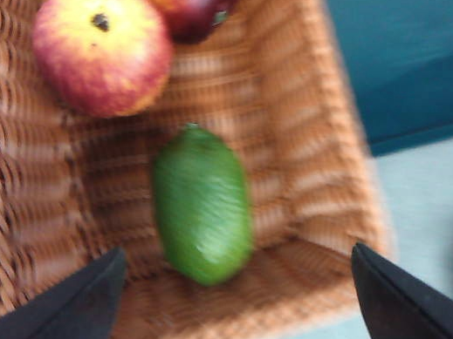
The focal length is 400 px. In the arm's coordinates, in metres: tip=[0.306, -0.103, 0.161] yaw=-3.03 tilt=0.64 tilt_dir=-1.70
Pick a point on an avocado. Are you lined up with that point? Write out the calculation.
Avocado: at (202, 205)
Going straight down, the gripper lands at: (215, 260)
Gap right in the picture ≈ -0.007 m
Gap up in the picture ≈ 0.027 m
Picture right, in the arm's axes = (cos(yaw), sin(yaw)) = (cos(-3.03), sin(-3.03)) = (-0.994, -0.111)
Picture up, in the arm's axes = (-sin(yaw), cos(yaw)) = (0.111, -0.994)
Move = gap right × picture right + gap up × picture up = -0.007 × (-0.994, -0.111) + 0.027 × (0.111, -0.994) = (0.010, -0.026) m
New position = tip + move = (0.306, -0.103) + (0.010, -0.026) = (0.316, -0.129) m
Distance to move = √(0.010² + (-0.026)²) = 0.028 m
Lined up (within 0.02 m)? 0.028 ≥ 0.02, so no
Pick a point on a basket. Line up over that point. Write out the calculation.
Basket: at (303, 162)
Going straight down, the gripper lands at: (215, 260)
Gap right in the picture ≈ 0.058 m
Gap up in the picture ≈ 0.060 m
Picture right, in the arm's axes = (cos(yaw), sin(yaw)) = (cos(-3.03), sin(-3.03)) = (-0.994, -0.111)
Picture up, in the arm's axes = (-sin(yaw), cos(yaw)) = (0.111, -0.994)
Move = gap right × picture right + gap up × picture up = 0.058 × (-0.994, -0.111) + 0.060 × (0.111, -0.994) = (-0.051, -0.066) m
New position = tip + move = (0.306, -0.103) + (-0.051, -0.066) = (0.255, -0.169) m
Distance to move = √((-0.051)² + (-0.066)²) = 0.083 m
Lined up before the move (within 0.02 m)? 0.083 ≥ 0.02, so no
